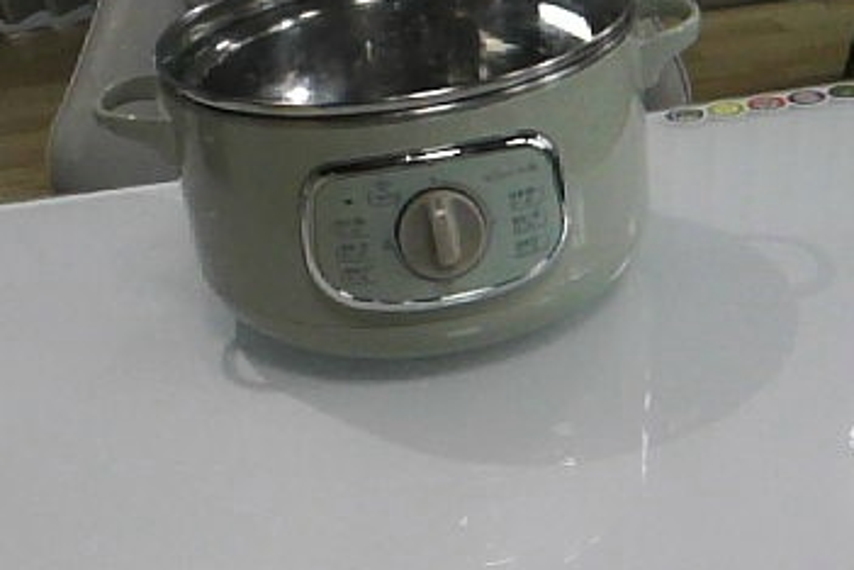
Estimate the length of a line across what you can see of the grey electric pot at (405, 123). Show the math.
Actual size ~ 25.4 cm
Opposite edges: (155, 52), (644, 218)
Size in the image = sqrt((644 - 155)**2 + (218 - 52)**2) = 516 px
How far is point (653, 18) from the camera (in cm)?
63.8
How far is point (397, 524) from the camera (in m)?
0.505
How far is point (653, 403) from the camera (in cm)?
55.5
